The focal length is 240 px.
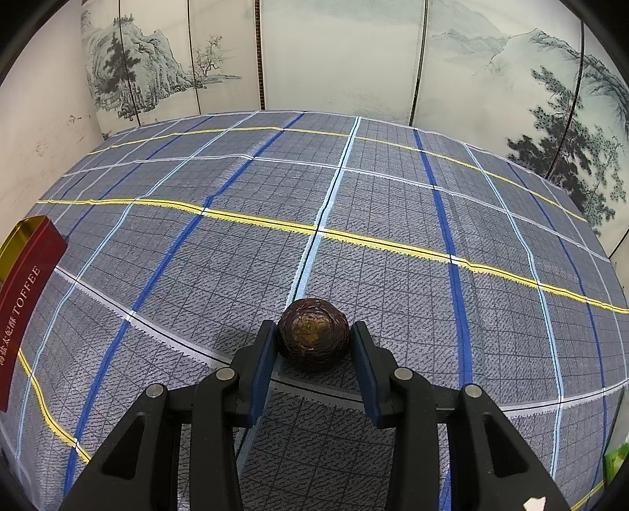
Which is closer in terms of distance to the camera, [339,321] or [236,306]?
[339,321]

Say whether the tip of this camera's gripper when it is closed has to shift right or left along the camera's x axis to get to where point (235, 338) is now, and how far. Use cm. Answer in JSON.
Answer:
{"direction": "left", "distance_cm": 4.3}

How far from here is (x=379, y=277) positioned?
5.95 inches

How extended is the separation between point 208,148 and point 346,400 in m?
0.342

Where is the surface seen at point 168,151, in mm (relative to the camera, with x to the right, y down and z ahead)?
(-230, -185, 304)

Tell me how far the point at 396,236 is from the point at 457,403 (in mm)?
134

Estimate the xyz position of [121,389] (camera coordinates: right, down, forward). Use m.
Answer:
(-0.114, 0.073, 0.095)

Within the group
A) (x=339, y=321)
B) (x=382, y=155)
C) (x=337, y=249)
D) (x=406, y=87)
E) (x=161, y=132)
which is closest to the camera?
(x=339, y=321)

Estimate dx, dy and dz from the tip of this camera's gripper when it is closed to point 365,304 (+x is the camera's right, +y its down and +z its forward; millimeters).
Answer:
(30, -14, 9)

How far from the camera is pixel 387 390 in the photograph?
70mm

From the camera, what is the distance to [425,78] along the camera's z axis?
48.4cm

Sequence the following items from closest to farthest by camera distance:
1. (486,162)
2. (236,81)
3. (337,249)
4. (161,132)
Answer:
(337,249), (486,162), (161,132), (236,81)

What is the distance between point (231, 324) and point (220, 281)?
3.3 cm

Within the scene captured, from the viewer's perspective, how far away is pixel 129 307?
13.1cm

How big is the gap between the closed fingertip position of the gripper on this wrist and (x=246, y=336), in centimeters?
3.7

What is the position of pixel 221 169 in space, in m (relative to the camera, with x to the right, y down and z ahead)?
(-0.104, -0.111, 0.245)

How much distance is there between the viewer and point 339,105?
638 mm

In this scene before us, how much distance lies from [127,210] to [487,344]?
344mm

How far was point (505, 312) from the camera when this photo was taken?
130 millimetres

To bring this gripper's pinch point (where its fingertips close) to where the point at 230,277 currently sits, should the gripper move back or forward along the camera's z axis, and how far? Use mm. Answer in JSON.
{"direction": "forward", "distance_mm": 21}

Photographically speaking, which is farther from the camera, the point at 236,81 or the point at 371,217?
the point at 236,81

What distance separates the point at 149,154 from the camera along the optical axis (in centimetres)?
30.7

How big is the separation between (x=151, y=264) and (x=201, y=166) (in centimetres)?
15.5

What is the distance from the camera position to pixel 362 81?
55.6 centimetres

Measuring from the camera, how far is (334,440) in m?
0.091

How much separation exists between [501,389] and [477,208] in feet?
0.611

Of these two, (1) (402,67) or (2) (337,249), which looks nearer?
(2) (337,249)
